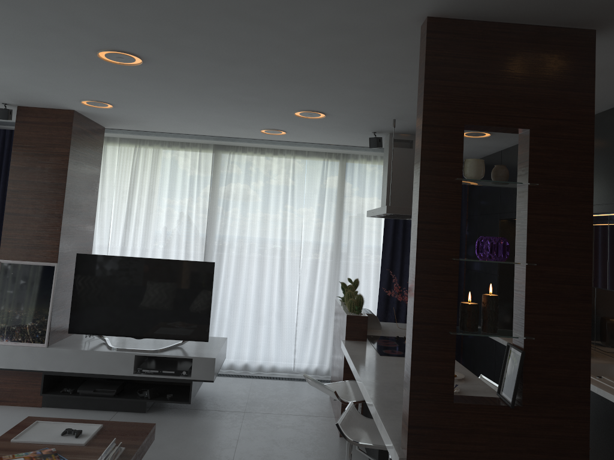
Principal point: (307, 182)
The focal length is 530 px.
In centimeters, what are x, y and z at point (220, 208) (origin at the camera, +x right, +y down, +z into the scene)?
(-101, 30, 616)

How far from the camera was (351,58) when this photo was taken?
9.30 feet

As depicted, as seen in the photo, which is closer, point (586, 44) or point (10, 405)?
point (586, 44)

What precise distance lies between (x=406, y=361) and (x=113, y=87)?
2806 millimetres

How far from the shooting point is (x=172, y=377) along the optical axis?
14.6 feet

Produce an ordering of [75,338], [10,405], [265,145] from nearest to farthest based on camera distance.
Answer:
[10,405], [75,338], [265,145]

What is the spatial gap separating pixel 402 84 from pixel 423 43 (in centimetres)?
99

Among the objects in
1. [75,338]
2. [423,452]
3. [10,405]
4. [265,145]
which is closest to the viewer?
[423,452]

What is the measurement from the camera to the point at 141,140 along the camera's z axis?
6202mm

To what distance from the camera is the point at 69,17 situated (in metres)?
2.52

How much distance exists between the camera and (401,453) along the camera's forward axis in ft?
6.92

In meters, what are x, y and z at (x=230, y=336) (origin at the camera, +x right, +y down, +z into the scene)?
(-0.86, 1.74, 5.97)

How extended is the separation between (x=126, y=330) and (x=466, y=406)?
343 centimetres

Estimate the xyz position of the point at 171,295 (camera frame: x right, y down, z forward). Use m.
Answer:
(-1.20, 1.00, 4.71)

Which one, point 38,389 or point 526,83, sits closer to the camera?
point 526,83

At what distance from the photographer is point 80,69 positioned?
3.39 metres

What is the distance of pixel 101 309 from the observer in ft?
15.4

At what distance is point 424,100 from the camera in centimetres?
220

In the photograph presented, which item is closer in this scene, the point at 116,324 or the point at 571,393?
the point at 571,393

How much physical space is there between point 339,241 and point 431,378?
400cm

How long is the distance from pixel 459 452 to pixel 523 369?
415 millimetres

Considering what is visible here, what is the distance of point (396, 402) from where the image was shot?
9.06 ft

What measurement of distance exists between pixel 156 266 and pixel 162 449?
1.53 metres
